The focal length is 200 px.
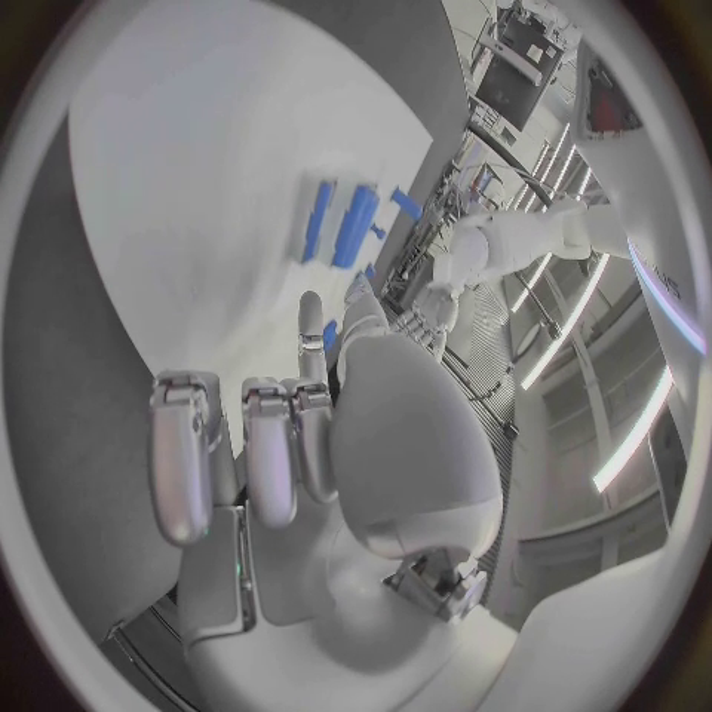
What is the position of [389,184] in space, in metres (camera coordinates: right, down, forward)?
(0.050, -0.171, 0.212)

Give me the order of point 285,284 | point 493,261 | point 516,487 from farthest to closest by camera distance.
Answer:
1. point 516,487
2. point 493,261
3. point 285,284

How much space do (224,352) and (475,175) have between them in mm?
1168

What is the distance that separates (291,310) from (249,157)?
139mm

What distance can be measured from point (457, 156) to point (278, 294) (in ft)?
2.39

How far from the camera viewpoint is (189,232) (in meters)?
0.06

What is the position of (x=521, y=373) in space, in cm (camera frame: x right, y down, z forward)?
(230.9, 18.8, 209.0)

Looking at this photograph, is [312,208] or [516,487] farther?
[516,487]

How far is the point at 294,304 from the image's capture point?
0.20 meters

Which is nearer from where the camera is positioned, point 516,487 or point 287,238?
point 287,238

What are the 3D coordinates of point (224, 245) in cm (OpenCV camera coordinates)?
(-6.4, -4.6, 8.6)

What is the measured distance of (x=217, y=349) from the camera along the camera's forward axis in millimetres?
126

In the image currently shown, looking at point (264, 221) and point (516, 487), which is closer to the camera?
point (264, 221)

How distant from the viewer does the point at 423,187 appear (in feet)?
1.35

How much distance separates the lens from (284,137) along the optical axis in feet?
0.24

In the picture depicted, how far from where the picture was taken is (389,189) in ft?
0.72

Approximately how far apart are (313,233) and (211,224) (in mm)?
78

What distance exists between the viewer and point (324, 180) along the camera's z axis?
4.68 inches

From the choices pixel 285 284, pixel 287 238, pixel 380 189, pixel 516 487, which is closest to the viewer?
pixel 287 238

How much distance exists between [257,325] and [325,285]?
0.370 feet

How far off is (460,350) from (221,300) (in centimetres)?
83.5

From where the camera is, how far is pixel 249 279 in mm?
119

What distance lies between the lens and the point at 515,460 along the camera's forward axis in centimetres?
152.7
